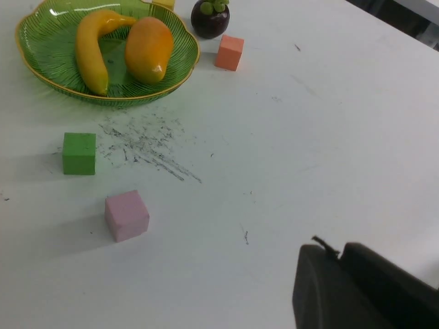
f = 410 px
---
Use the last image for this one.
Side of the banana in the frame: left.
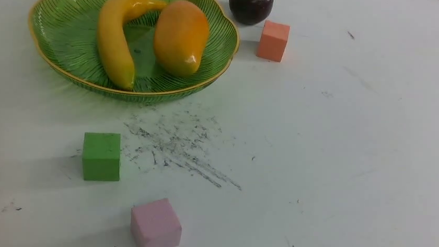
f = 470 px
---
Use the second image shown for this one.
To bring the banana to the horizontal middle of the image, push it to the right.
